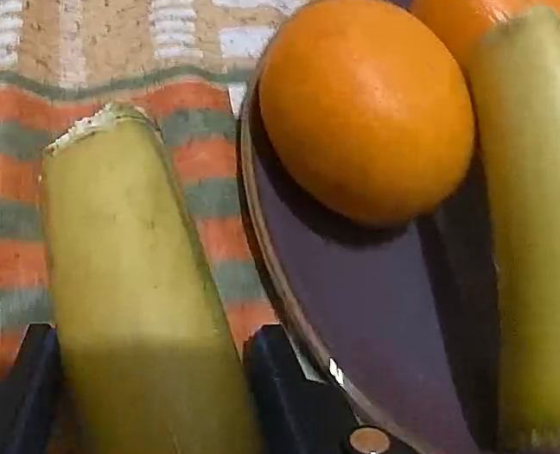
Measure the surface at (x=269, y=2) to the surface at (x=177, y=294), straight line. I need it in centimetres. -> 12.9cm
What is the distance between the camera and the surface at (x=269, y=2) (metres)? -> 0.185m
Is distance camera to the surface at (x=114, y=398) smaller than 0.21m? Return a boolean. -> True
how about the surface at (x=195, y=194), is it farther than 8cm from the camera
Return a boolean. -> True
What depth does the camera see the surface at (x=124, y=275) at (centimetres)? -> 9.7cm
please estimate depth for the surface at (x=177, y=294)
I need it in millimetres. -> 101mm
